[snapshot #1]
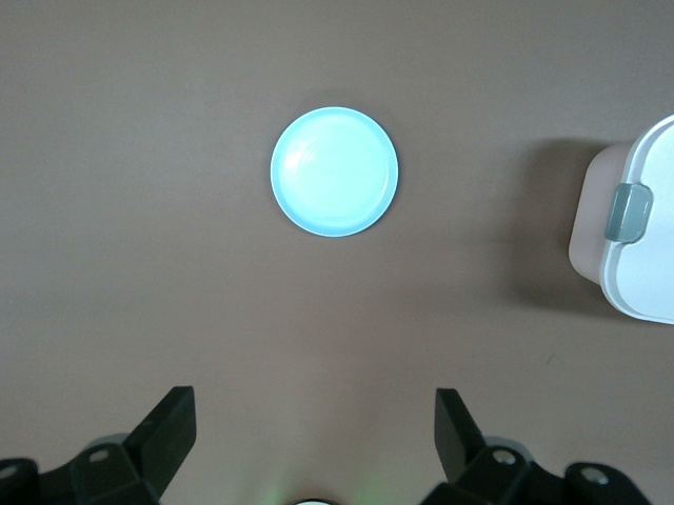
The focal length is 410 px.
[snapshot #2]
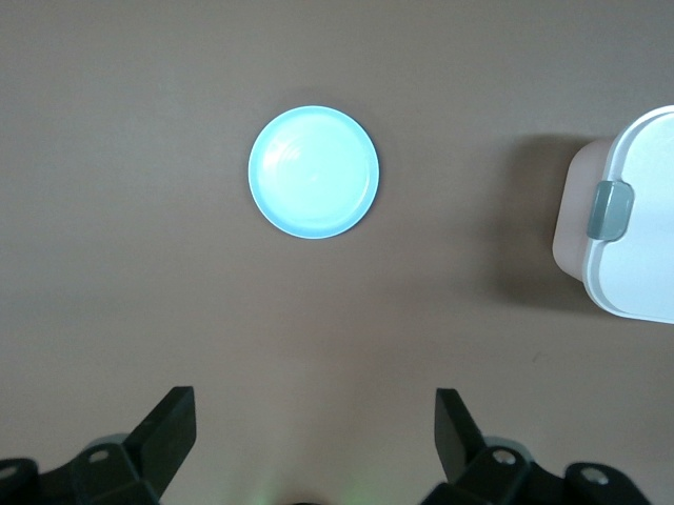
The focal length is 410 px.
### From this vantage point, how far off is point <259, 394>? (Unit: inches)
26.2 in, roughly.

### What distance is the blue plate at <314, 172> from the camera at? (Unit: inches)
About 23.1 in from the camera.

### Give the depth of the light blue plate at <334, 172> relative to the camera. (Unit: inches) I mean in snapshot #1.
Estimated at 23.6 in.

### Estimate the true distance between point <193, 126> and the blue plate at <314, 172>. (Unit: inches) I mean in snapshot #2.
It's about 7.4 in.

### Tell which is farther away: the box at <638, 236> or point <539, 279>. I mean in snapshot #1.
That would be point <539, 279>.

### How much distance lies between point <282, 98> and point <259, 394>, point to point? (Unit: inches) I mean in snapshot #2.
The distance is about 18.1 in.

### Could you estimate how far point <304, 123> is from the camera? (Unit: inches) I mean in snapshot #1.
About 23.0 in from the camera.

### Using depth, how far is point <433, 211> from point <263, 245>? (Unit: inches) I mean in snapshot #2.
My estimate is 10.2 in.

